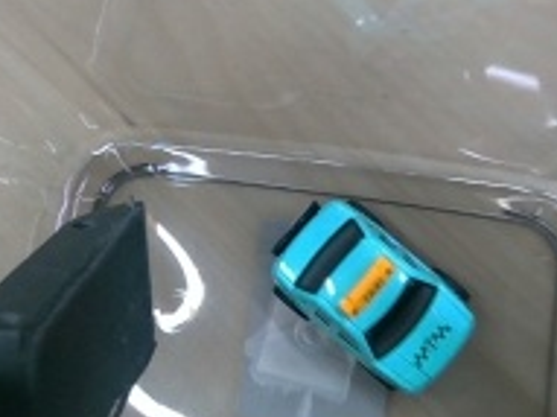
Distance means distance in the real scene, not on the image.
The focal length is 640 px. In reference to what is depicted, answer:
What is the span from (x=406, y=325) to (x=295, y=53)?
111mm

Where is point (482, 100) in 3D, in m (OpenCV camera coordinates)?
(0.076, -0.040, 0.230)

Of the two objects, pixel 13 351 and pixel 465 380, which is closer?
pixel 13 351

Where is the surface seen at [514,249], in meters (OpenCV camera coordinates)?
(0.085, 0.015, 0.221)

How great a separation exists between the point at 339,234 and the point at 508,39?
0.106m

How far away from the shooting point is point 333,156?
23.3 cm

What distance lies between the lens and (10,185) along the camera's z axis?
0.803ft

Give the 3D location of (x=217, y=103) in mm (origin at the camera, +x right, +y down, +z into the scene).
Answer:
(-23, -40, 241)

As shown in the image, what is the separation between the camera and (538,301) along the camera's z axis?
217 mm

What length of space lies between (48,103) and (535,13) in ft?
0.620

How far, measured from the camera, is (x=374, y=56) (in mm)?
237

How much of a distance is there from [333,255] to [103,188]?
96 mm

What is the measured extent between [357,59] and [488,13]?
5.4 centimetres

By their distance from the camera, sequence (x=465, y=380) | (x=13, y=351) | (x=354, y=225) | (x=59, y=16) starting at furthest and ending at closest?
1. (x=59, y=16)
2. (x=465, y=380)
3. (x=354, y=225)
4. (x=13, y=351)

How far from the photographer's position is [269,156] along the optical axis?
0.235 metres

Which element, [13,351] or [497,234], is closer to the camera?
[13,351]

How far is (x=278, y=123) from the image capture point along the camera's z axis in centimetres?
23.7

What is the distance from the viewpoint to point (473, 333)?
0.218 m

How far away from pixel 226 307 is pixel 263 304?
1.4 cm

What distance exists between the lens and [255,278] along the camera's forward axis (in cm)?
22.9

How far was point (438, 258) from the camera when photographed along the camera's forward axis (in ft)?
0.730

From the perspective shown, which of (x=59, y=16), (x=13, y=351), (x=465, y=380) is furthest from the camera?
(x=59, y=16)

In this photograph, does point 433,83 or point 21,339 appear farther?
point 433,83
